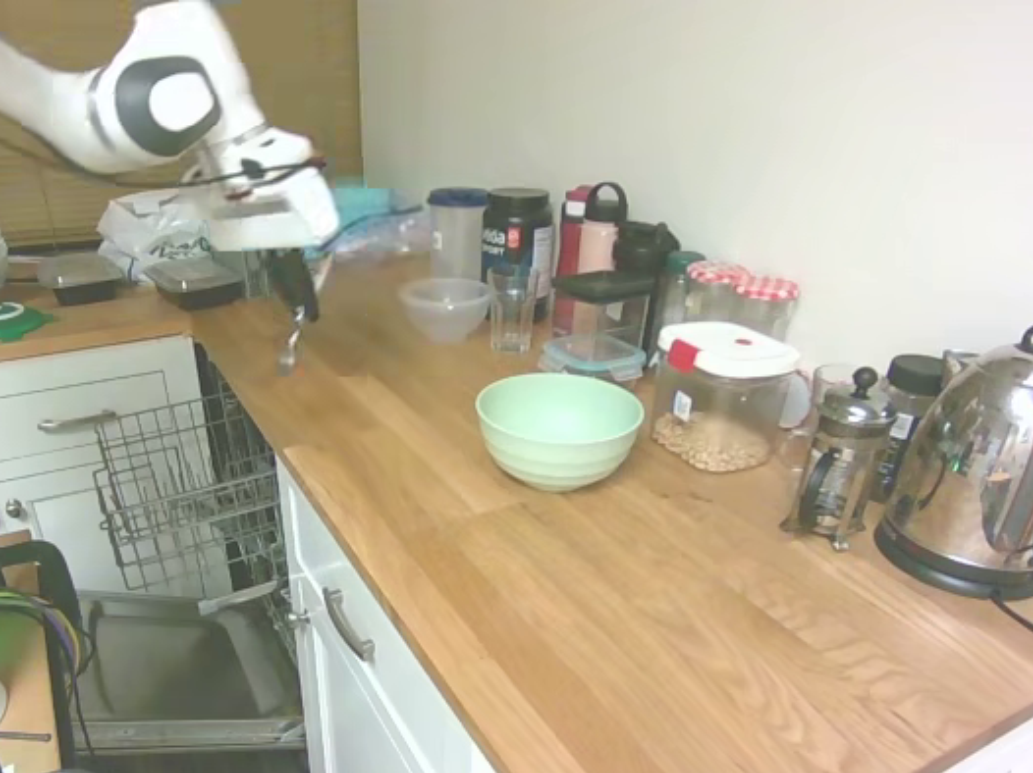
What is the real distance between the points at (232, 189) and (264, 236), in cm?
6.1
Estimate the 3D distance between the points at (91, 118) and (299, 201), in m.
0.21
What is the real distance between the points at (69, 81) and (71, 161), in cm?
7.5
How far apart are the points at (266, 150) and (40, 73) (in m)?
0.22
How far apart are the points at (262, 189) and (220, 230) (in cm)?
12.7
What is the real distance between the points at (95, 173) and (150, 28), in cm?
15.9
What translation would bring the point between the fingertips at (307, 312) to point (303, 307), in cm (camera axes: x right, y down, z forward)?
-0.1, -0.3, -2.1
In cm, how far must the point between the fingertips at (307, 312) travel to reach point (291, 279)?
5.3
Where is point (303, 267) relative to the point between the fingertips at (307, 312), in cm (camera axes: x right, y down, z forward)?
0.2, -4.6, -3.9
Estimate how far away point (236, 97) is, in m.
0.79
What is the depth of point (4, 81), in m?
0.71
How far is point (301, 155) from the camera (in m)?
0.80
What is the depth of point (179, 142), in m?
0.73
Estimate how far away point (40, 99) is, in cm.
74.4
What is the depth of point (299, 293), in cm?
91.5
